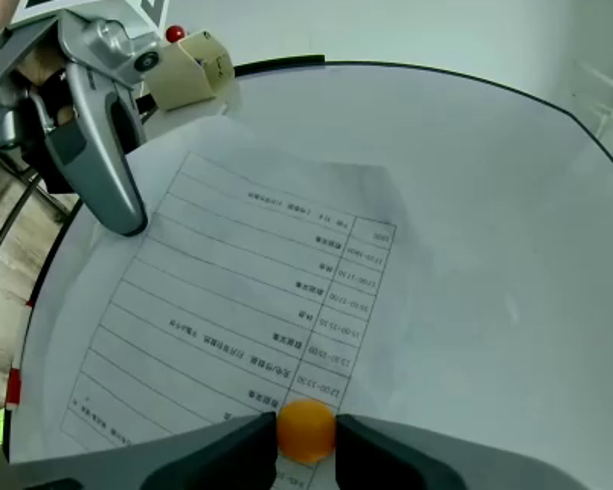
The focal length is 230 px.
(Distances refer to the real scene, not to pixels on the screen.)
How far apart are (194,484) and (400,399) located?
0.325ft

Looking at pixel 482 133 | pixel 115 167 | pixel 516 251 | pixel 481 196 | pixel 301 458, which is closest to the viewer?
pixel 301 458

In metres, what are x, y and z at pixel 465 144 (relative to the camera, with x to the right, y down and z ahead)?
(0.170, -0.116, 0.223)

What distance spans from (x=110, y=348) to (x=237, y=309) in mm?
99

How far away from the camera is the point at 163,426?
8.9 cm

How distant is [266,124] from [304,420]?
290mm

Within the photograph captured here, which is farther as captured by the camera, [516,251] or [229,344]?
[516,251]

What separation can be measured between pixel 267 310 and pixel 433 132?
0.256 metres

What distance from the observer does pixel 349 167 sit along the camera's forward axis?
200 mm

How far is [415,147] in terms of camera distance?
0.217m

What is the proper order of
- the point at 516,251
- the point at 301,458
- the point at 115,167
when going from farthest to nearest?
the point at 516,251 > the point at 115,167 > the point at 301,458

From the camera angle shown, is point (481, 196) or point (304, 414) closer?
point (304, 414)

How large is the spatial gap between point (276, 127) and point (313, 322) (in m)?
0.225

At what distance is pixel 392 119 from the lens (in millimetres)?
253

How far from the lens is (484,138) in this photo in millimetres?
234

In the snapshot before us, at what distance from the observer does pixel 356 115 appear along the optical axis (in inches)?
10.31

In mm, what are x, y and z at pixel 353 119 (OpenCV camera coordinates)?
(52, -143, 255)

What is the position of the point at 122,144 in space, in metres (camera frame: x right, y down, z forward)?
(-0.136, -0.083, 0.147)

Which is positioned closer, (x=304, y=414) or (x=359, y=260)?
(x=304, y=414)

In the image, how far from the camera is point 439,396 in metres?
0.093

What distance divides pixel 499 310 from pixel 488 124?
0.275 m

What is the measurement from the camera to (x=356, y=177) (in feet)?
0.626

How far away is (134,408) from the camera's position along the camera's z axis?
0.312 ft
